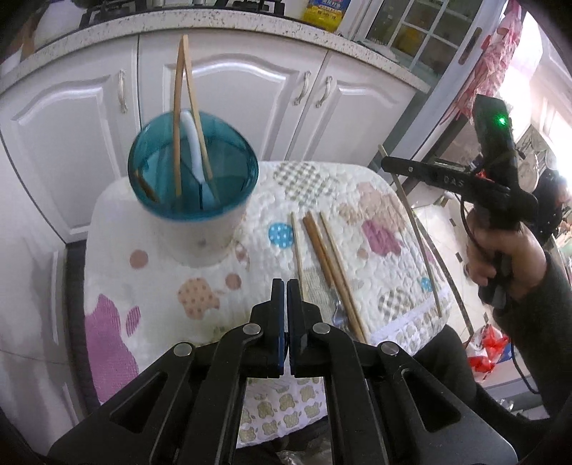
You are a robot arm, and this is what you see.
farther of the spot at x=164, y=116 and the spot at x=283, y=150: spot at x=283, y=150
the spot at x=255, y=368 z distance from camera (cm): 6
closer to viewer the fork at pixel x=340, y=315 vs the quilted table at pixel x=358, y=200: fork
